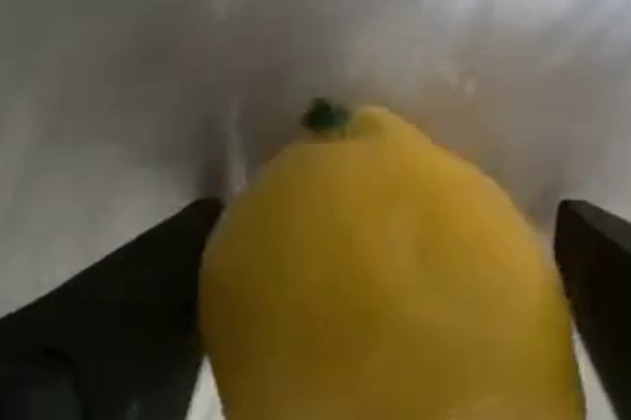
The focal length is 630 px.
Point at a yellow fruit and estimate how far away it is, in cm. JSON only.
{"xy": [389, 327], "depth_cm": 7.5}
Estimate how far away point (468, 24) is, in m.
0.098
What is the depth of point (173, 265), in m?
0.081
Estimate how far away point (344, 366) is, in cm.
7.4
